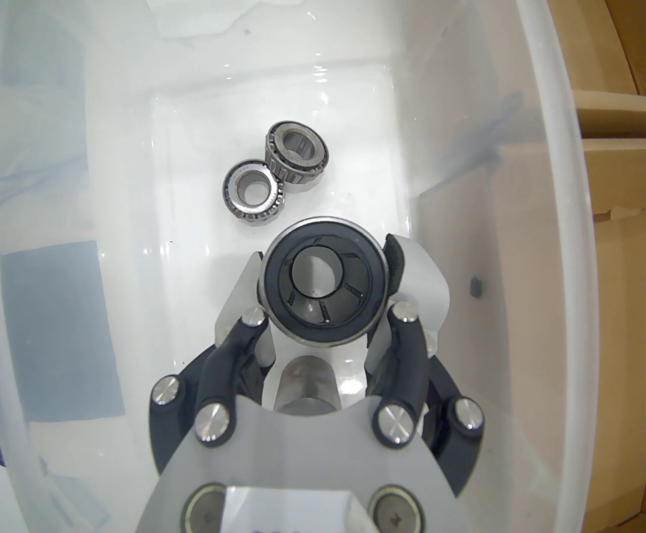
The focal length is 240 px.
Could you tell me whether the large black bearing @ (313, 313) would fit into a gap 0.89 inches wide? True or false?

false

